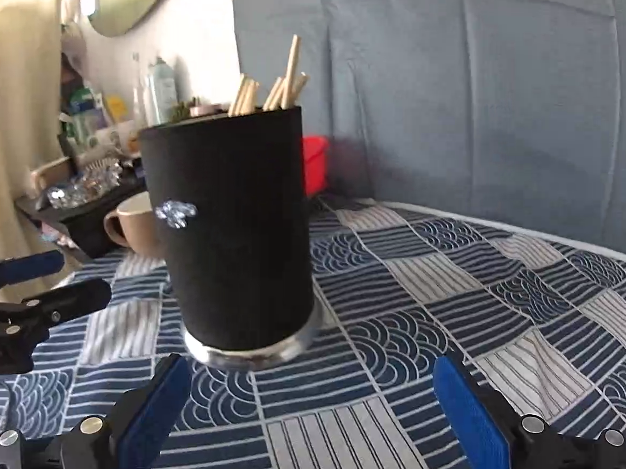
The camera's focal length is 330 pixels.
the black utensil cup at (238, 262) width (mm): 92
